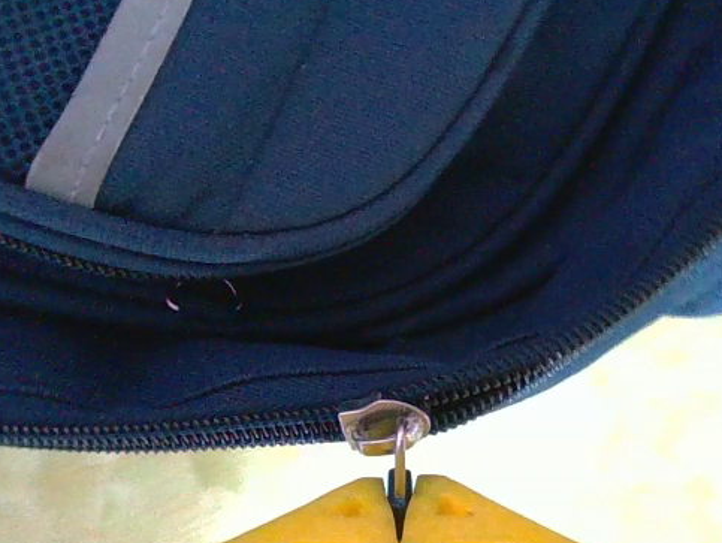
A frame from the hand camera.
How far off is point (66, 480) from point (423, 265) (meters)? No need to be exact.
0.11 m
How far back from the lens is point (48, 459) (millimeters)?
156 mm
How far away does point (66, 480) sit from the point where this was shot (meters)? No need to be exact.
0.16 m
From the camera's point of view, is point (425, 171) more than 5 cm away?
yep
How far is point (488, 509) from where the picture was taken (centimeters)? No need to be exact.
8 cm
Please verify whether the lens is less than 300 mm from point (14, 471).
yep
